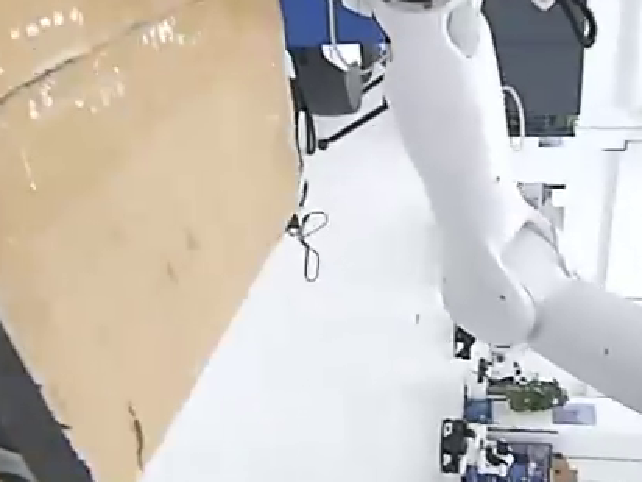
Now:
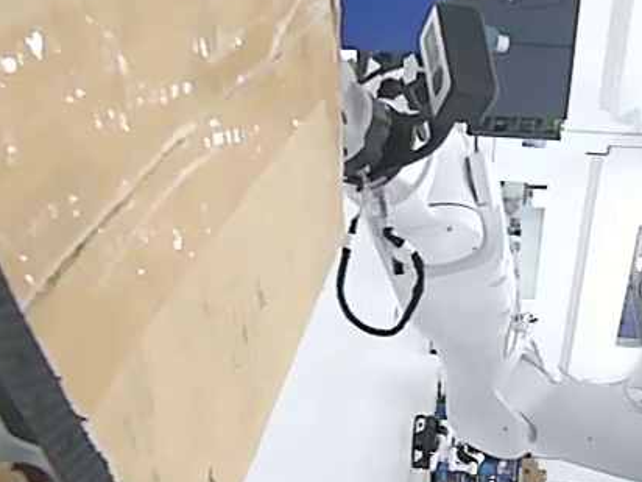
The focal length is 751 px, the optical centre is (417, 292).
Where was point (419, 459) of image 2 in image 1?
[449, 463]
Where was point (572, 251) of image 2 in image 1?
[594, 248]
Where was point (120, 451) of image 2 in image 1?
out of view
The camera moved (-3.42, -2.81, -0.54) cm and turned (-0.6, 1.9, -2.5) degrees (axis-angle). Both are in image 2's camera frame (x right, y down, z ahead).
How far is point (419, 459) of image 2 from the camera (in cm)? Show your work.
In image 1: (449, 463)
Lens distortion: small
With the camera's turn undone = (449, 463) rotated by (0.6, -1.9, 2.5) degrees = (417, 455)
Disparity in y = 455 − 459 = -4 px, too small to triangulate
Estimated depth ≈ 688.4 cm
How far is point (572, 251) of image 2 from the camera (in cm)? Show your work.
In image 1: (594, 248)
Lens distortion: small
With the camera's turn undone = (594, 248) rotated by (0.6, -1.9, 2.5) degrees = (570, 248)
Disparity in y = 248 − 251 = -3 px, too small to triangulate
Estimated depth ≈ 782.7 cm
